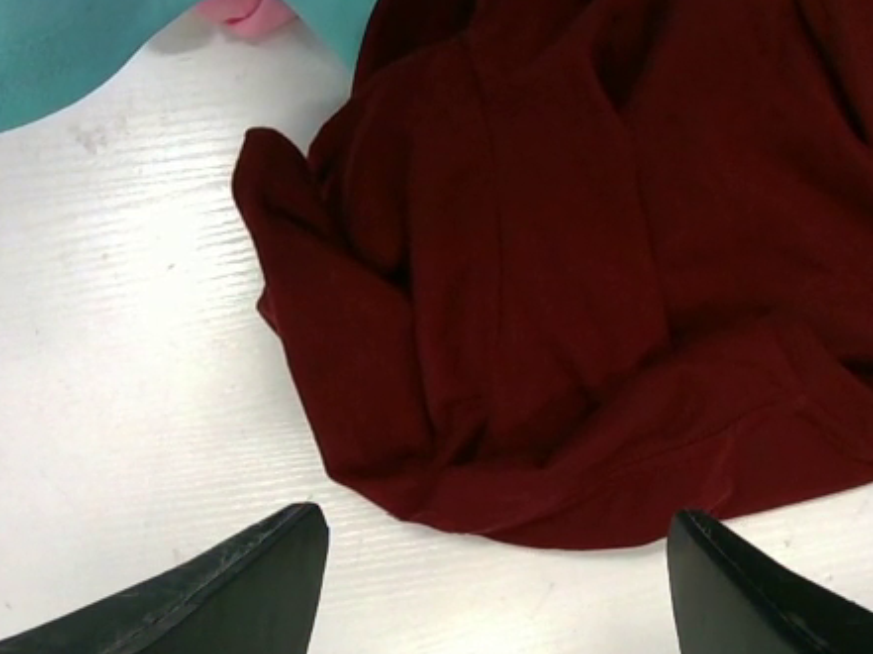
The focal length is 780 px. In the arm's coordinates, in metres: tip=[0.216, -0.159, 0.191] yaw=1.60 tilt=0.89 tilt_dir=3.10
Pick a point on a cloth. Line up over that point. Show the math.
Cloth: pixel (654, 232)
Going straight down, the gripper lands at: (476, 482)
Offset right in the image ≈ 0.064 m
Offset up in the image ≈ 0.092 m
Image right, in the arm's axes = (cos(yaw), sin(yaw)) = (cos(1.60), sin(1.60)) = (-0.029, 1.000)
Image up, in the arm's axes = (-sin(yaw), cos(yaw)) = (-1.000, -0.029)
Move = offset right · image right + offset up · image up = 0.064 · (-0.029, 1.000) + 0.092 · (-1.000, -0.029) = (-0.094, 0.061) m
Target = tip + move = (0.216, -0.159) + (-0.094, 0.061) = (0.122, -0.098) m
Distance to move = √((-0.094)² + 0.061²) = 0.112 m
Already lined up (within 0.02 m)? 0.112 ≥ 0.02, so no
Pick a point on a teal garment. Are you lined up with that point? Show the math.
Teal garment: pixel (10, 30)
Going straight down, the gripper lands at: (476, 482)
Offset right in the image ≈ -0.096 m
Offset up in the image ≈ 0.097 m
Image right, in the arm's axes = (cos(yaw), sin(yaw)) = (cos(1.60), sin(1.60)) = (-0.029, 1.000)
Image up, in the arm's axes = (-sin(yaw), cos(yaw)) = (-1.000, -0.029)
Move = offset right · image right + offset up · image up = -0.096 · (-0.029, 1.000) + 0.097 · (-1.000, -0.029) = (-0.094, -0.099) m
Target = tip + move = (0.216, -0.159) + (-0.094, -0.099) = (0.122, -0.258) m
Distance to move = √((-0.094)² + (-0.099)²) = 0.137 m
Lined up (within 0.02 m)? 0.137 ≥ 0.02, so no
